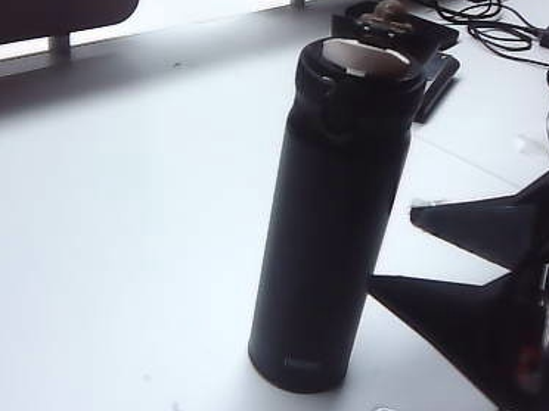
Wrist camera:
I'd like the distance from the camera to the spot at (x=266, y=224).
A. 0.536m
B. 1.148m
A.
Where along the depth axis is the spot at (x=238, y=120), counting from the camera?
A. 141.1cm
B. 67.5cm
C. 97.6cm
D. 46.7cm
B.
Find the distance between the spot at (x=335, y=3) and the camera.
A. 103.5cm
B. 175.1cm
A.
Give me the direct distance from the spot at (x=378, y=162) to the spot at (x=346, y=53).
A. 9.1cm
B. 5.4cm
B.
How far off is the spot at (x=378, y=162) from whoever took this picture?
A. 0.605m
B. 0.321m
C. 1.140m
B.
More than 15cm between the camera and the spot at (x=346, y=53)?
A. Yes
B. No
A.
